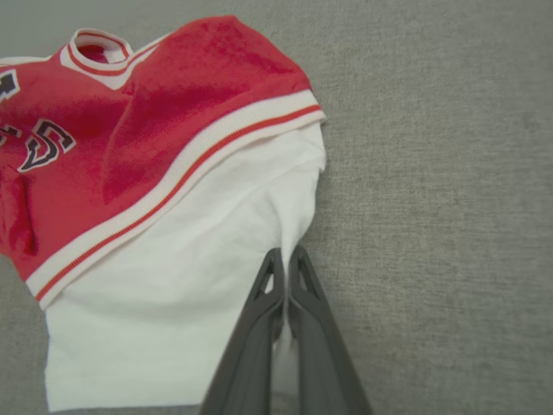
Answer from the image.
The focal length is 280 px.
* **the surface at (139, 234) camera range:** 12.7 centimeters
* **depth reading for the surface at (215, 125):** 12.6 centimeters
* **the surface at (282, 286) distance from viewpoint:** 8.0 centimeters
* **Euclidean the surface at (284, 159)–the surface at (143, 200):** 6.8 centimeters
